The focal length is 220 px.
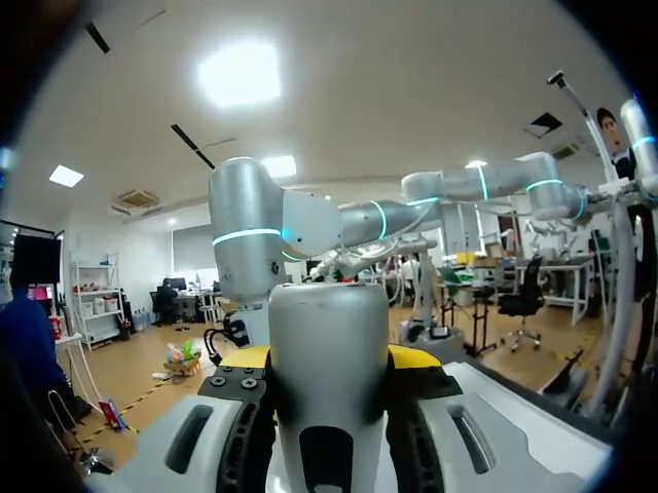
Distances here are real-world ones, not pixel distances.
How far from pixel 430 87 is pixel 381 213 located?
2032mm

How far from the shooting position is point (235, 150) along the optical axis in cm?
235.1

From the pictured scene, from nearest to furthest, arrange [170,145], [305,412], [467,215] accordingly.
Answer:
[305,412], [170,145], [467,215]

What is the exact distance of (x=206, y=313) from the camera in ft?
14.482

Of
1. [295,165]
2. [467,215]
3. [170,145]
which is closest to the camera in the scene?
[170,145]

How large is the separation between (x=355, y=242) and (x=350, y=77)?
1.821 metres

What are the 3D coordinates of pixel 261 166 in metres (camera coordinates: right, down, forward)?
(-0.101, -0.123, 0.274)

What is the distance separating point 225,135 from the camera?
1.968 metres

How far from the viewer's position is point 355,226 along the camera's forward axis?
0.452 meters

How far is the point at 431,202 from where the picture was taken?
537 millimetres

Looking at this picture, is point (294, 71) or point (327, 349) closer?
point (327, 349)

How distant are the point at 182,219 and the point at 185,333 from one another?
8.188 ft

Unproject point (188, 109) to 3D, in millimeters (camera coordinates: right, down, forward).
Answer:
(-1378, -1379, 1358)

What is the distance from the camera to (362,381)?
0.071 metres

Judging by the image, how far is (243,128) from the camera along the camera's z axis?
1.954 meters

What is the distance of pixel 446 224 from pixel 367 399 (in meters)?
5.051

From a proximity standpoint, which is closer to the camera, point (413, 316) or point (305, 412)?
point (305, 412)

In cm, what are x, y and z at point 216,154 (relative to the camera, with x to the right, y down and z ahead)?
(-153.1, -130.5, 231.0)

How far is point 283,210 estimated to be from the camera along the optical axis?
30.2cm

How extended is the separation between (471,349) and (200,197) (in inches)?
189.40

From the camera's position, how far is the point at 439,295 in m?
2.374

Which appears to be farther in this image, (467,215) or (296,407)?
(467,215)

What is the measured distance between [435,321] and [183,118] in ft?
11.228
